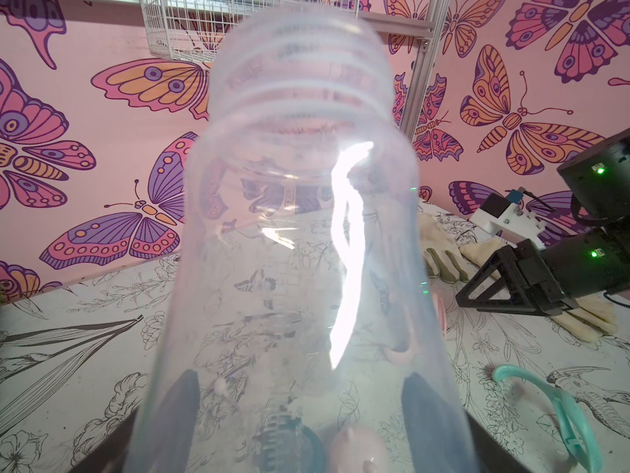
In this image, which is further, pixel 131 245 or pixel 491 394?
pixel 131 245

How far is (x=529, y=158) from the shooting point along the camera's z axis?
620mm

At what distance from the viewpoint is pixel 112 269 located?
0.49 meters

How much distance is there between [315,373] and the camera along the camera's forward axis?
20.7 cm

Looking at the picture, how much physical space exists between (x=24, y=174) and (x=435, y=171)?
0.90 metres

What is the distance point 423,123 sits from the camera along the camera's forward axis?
793 millimetres

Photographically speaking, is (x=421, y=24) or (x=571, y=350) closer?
(x=571, y=350)

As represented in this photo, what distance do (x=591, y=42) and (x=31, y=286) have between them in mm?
1061

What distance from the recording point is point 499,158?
0.67 metres

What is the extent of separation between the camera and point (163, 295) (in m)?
0.44

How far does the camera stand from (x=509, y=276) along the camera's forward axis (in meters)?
0.31

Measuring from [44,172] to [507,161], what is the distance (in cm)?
91.3

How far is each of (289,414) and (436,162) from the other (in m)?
0.85

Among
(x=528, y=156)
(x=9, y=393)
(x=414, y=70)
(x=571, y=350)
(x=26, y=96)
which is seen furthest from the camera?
(x=414, y=70)

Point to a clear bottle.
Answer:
[295,245]

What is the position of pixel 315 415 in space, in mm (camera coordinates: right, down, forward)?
(0, 44, 70)

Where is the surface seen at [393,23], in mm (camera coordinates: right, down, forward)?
(179, -458, 609)

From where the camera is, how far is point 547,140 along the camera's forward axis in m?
0.59
